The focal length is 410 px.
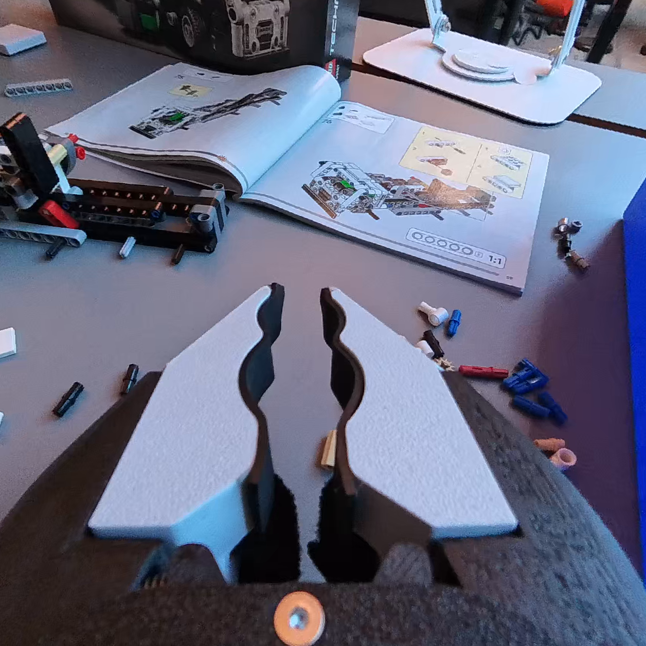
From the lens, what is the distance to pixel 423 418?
8.3 centimetres

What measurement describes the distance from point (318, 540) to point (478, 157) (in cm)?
31.8

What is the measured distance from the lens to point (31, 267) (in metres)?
0.237

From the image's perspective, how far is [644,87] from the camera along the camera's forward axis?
0.478 m

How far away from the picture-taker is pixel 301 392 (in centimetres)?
19.8

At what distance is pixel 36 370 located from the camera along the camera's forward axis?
0.193 m

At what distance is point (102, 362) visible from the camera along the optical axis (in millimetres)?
199

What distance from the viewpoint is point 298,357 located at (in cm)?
21.1

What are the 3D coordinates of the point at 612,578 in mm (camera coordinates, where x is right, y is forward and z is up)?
(40, 58, -36)

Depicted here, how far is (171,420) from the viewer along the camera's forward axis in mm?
80

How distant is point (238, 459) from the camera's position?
2.86 inches

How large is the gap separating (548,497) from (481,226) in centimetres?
25.0

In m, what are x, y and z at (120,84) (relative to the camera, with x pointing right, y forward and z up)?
(-0.197, 0.397, 0.228)

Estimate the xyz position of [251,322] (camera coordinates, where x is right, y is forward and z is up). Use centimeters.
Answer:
(-2.0, 11.2, 0.0)
